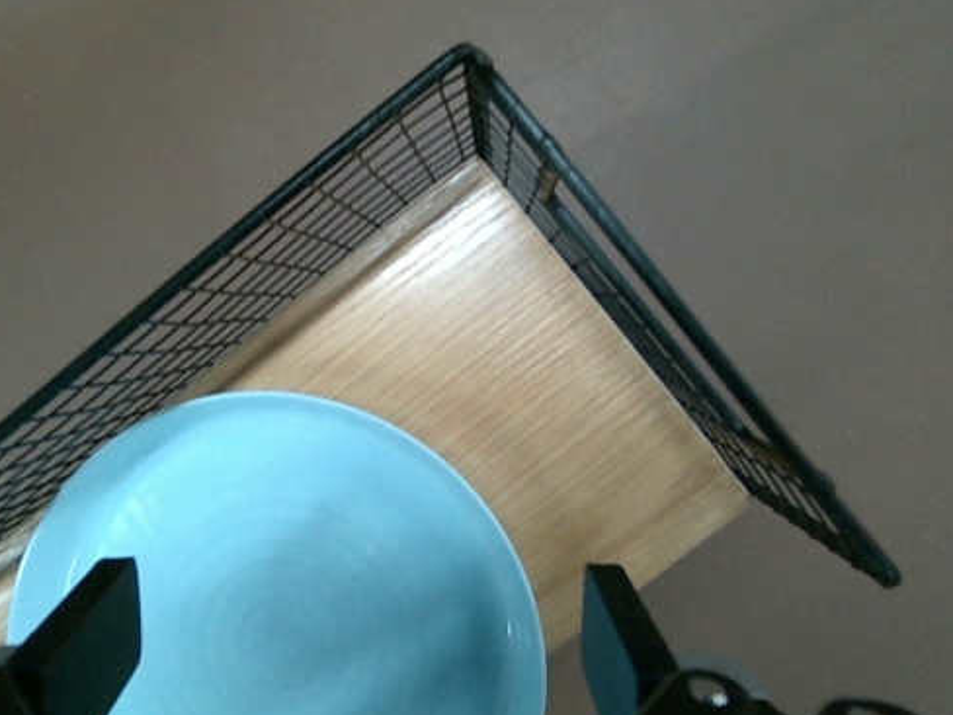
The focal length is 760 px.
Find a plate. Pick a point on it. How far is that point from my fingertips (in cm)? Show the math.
Where the fingertips would meet: pixel (369, 583), depth ~ 16.4 cm
Plate: pixel (342, 626), depth ~ 24.5 cm
Ahead = object depth - fingertip depth = 24.5 - 16.4 = 8.1 cm
Right of the fingertips ~ -1.4 cm
Down from the fingertips ~ 4.4 cm
Straight-line distance = sqrt(ahead**2 + right**2 + down**2) = sqrt(8.1**2 + (-1.4)**2 + 4.4**2) = 9.3 cm
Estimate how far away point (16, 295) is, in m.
0.449
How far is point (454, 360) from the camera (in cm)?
26.3
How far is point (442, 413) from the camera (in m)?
0.263
